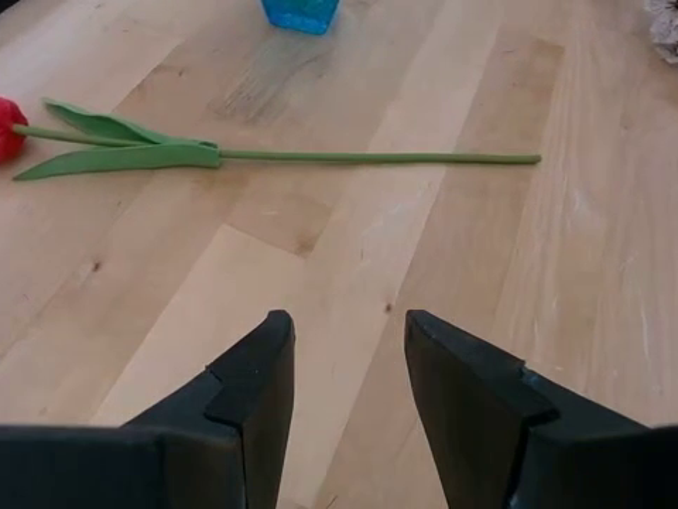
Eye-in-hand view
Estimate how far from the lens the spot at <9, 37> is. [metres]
0.272 m.

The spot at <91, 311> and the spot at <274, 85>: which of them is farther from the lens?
The spot at <274, 85>.

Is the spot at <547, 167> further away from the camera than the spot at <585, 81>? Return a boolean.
False

